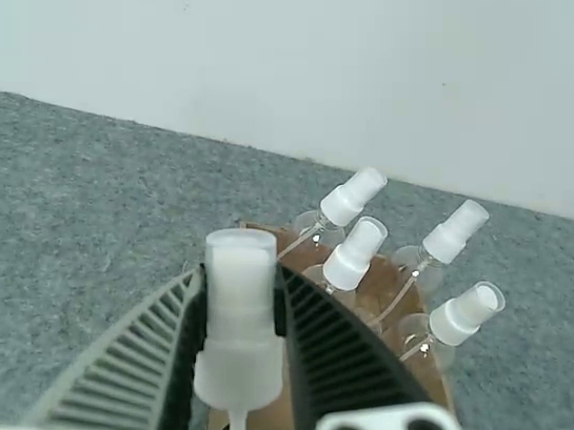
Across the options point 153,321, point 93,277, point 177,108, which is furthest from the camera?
point 177,108

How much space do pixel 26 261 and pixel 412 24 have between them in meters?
0.414

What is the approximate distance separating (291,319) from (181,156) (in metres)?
0.441

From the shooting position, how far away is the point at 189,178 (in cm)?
50.8

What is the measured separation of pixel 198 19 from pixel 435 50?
0.242m

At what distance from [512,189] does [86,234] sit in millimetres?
519

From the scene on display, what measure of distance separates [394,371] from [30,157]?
456 mm

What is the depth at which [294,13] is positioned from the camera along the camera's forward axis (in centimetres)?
46.6

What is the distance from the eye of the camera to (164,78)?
50.7 cm

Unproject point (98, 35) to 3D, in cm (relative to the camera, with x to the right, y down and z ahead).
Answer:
(-18.5, -17.7, 46.6)

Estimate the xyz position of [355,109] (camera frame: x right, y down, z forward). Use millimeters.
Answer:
(78, -120, 548)

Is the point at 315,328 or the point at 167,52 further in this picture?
the point at 167,52

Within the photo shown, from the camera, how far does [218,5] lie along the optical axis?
45.7 centimetres

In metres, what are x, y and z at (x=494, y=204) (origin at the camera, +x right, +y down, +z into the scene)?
(0.262, -0.013, 0.612)

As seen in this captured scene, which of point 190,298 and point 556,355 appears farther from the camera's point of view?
point 556,355

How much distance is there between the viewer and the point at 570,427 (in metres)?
0.399

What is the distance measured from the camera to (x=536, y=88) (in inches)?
20.84

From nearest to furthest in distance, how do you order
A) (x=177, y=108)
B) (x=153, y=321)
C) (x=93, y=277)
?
(x=153, y=321) < (x=93, y=277) < (x=177, y=108)

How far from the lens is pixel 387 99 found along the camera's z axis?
1.755ft

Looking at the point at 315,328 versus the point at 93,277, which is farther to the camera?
the point at 93,277

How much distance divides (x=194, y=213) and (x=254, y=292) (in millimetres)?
354

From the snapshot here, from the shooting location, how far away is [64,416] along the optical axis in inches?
3.14

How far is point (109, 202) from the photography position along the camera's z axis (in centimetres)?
44.5
